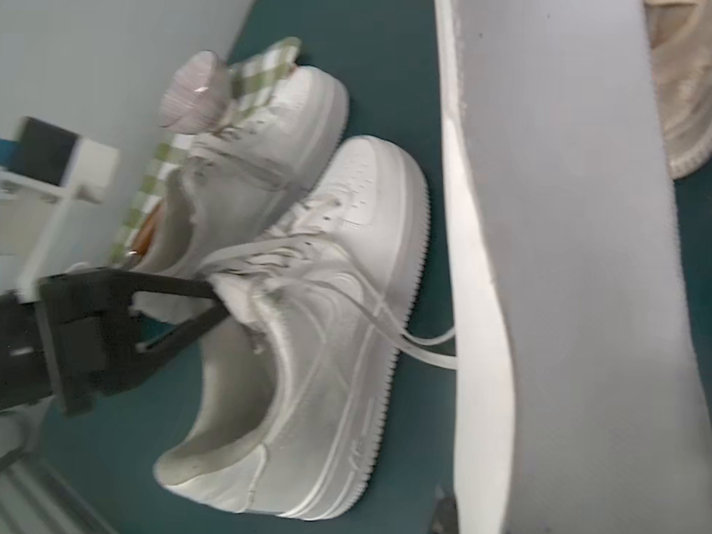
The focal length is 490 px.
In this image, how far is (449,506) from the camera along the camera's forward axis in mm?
83

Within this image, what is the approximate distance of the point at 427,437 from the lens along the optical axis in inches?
12.74

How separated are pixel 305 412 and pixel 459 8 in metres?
0.254

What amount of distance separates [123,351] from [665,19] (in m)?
0.361

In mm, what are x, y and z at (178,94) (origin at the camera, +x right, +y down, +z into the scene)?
(-190, -182, 593)

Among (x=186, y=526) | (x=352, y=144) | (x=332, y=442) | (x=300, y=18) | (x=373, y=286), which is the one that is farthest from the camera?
(x=300, y=18)

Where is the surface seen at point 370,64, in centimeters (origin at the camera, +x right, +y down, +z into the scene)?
(2.1, -20.7, 53.5)

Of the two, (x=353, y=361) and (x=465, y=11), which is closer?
(x=465, y=11)

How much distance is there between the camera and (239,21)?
2.684 feet

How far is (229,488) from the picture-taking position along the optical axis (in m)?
0.302

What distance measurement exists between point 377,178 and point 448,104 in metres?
0.279

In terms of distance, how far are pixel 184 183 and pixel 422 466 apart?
11.24 inches

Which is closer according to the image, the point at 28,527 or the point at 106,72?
the point at 28,527

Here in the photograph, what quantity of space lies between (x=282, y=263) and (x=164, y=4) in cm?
57.2

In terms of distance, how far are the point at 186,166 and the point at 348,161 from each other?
0.464 feet

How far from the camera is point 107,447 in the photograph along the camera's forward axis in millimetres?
562

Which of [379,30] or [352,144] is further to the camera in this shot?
[379,30]

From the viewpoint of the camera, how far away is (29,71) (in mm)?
671

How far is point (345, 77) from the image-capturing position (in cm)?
55.4

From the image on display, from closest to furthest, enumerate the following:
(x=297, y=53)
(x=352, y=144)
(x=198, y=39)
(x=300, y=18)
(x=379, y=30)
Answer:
(x=352, y=144), (x=379, y=30), (x=297, y=53), (x=300, y=18), (x=198, y=39)

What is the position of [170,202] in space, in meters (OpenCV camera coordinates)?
(-0.144, -0.049, 0.430)

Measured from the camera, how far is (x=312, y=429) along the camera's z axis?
308 millimetres

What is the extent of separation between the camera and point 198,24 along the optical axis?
2.565 ft
